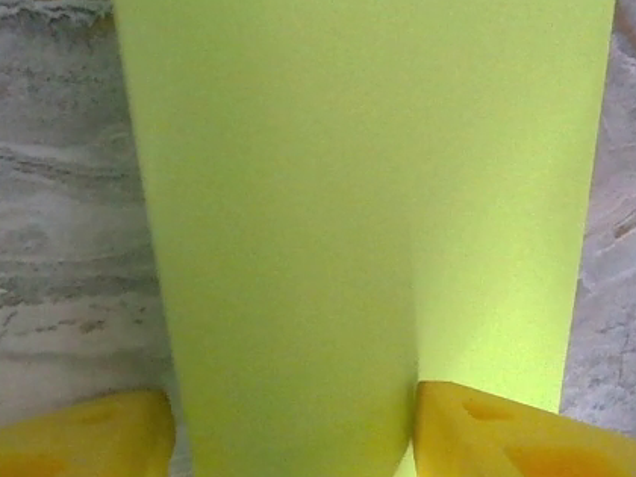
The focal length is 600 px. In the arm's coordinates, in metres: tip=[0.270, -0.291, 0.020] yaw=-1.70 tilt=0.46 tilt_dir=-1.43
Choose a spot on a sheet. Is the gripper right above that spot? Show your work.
Sheet: pixel (359, 132)
Spot straight below the gripper: (283, 416)
Offset right in the image ≈ 0.009 m
Offset up in the image ≈ 0.046 m
Image right, in the arm's axes = (cos(yaw), sin(yaw)) = (cos(-1.70), sin(-1.70)) = (-0.129, -0.992)
Image up, in the arm's axes = (-sin(yaw), cos(yaw)) = (0.992, -0.129)
Move = offset right * image right + offset up * image up = 0.009 * (-0.129, -0.992) + 0.046 * (0.992, -0.129) = (0.044, -0.015) m
Goal = tip + move = (0.270, -0.291) + (0.044, -0.015) = (0.314, -0.306) m
Distance to move = sqrt(0.044^2 + (-0.015)^2) = 0.046 m
Lined up (within 0.02 m)? 0.046 >= 0.02, so no
